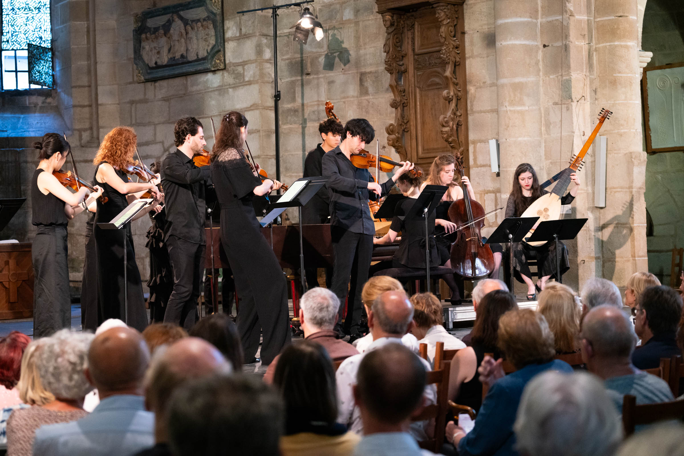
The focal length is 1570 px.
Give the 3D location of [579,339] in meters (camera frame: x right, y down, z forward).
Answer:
(1.04, 0.49, 6.91)

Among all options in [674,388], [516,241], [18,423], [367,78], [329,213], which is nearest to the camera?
[18,423]

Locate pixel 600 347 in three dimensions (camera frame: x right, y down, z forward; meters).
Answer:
(0.91, 0.42, 5.50)

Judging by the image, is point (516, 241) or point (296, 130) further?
point (296, 130)

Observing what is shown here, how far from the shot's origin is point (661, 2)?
23234mm

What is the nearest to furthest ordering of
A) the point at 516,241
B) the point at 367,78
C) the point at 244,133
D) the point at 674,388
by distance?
the point at 674,388
the point at 244,133
the point at 516,241
the point at 367,78

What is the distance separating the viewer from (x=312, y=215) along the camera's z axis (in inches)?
658

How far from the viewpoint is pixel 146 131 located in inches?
909

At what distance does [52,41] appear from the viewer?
24.6m

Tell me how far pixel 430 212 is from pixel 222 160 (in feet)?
11.2

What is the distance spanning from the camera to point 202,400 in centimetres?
277

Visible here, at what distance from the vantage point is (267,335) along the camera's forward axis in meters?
10.6

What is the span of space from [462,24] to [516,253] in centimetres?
359

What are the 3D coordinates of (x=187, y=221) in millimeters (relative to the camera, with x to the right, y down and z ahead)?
(-1146, -52, 11641)

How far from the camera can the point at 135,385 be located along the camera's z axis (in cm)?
452

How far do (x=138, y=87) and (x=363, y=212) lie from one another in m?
11.2

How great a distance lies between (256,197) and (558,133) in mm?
3700

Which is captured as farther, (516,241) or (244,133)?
(516,241)

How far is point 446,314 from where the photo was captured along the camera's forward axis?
1367cm

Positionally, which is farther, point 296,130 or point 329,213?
point 296,130

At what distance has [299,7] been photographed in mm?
20828

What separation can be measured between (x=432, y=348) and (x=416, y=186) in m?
7.06

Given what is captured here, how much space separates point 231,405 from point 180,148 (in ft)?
29.9
